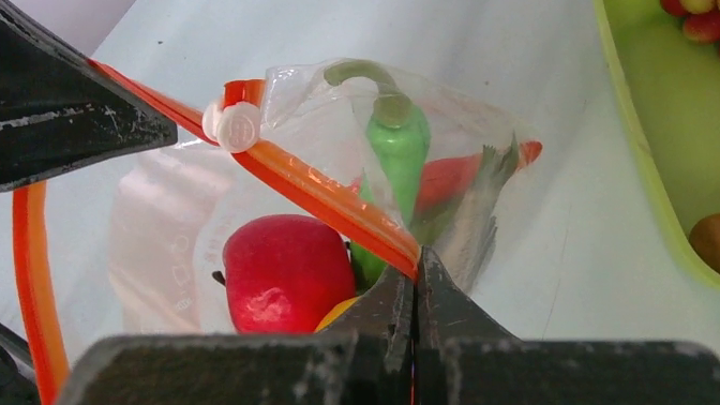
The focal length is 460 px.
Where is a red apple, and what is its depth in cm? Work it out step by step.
Position in the image: (289, 279)
Opposite edges: (225, 278), (350, 269)
Apparent size = sqrt((350 - 225)**2 + (278 - 269)**2) = 125 px
Physical size ~ 7.4 cm
Depth = focal length * physical size / apparent size = 460 * 7.4 / 125 = 27.2 cm
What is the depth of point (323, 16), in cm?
57.8
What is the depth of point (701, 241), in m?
0.37
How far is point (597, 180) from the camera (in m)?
0.44
